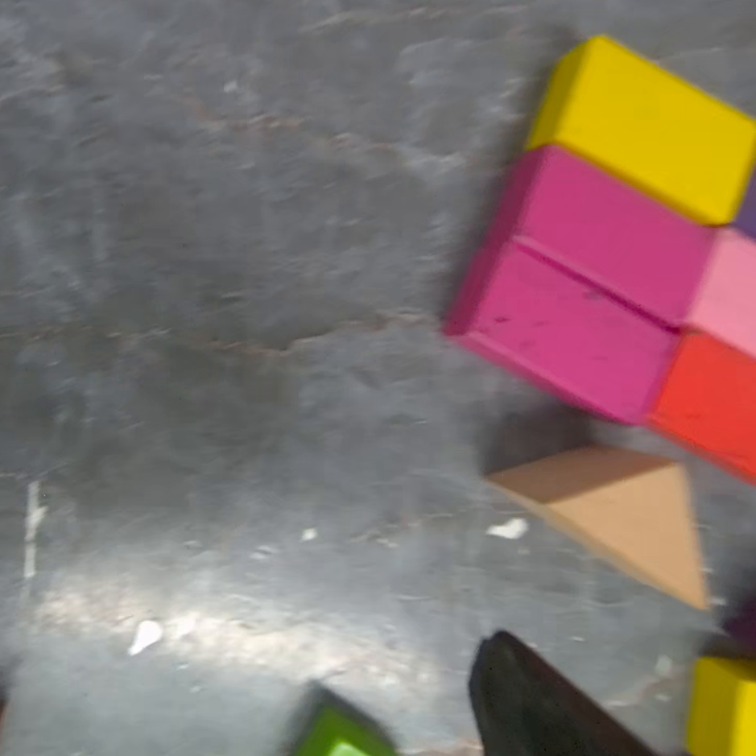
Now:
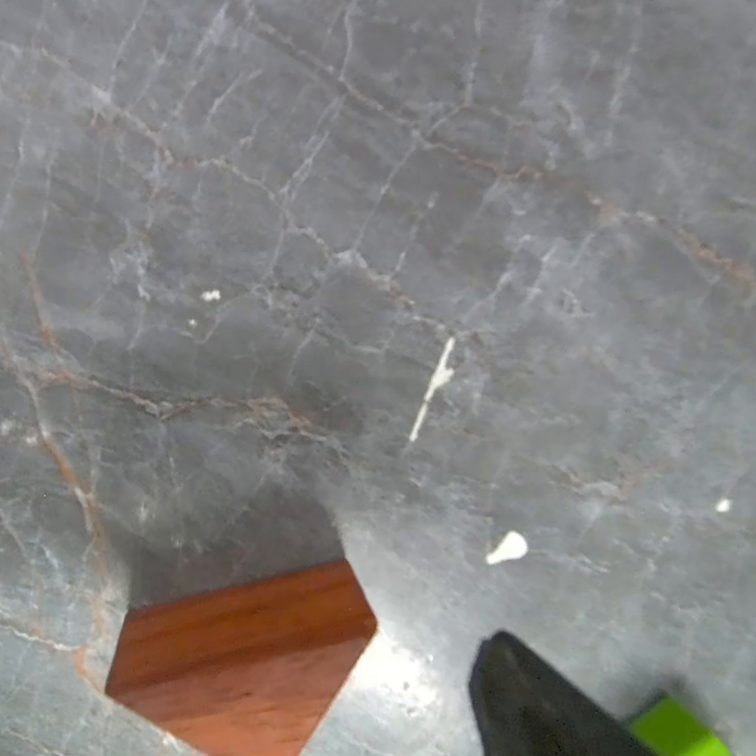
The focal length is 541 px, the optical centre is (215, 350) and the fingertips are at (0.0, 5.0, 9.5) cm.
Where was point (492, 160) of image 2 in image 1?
[15, 330]
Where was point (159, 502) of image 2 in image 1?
out of view
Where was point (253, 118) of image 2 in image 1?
out of view
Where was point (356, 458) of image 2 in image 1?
out of view
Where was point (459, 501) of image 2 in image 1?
[88, 613]
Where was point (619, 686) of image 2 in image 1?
[284, 714]
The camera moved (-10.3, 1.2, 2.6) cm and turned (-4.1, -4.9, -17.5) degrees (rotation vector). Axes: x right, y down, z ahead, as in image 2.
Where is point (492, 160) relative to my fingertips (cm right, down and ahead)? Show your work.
In image 1: (15, 330)
Lens distortion: small
Corrected for the turn = (15, 330) rotated by (4.1, 4.9, 17.5) degrees = (85, 241)
Disparity in x = 85 - 492 = -407 px
Pixels from centre = 85 - 215 = -130 px
Depth = (focal length * move right - pixels from centre * move ahead) / disparity = (541 * (-10.3) - (-130) * 2.6) / (-407) = (-5572.3 - (-338)) / (-407) = -5234.3 / (-407) = 12.9 cm
Right of the camera ~ 6.6 cm
Down from the camera ~ -4.3 cm
Offset = (right, down, depth) - fingertips = (6.6, -4.3, 12.9) - (0.0, 5.0, 9.5) = (6.6, -9.3, 3.4) cm
Would the fingertips close on that exact spot? no
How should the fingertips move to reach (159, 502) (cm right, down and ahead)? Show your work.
In image 1: out of view, so can't triangulate
Depth ~ 13.8 cm
Right of the camera ~ -1.4 cm
Down from the camera ~ 3.6 cm
Offset = (right, down, depth) - fingertips = (-1.4, 3.6, 13.8) - (0.0, 5.0, 9.5) = (-1.4, -1.4, 4.3) cm
Would the fingertips close on that exact spot? no
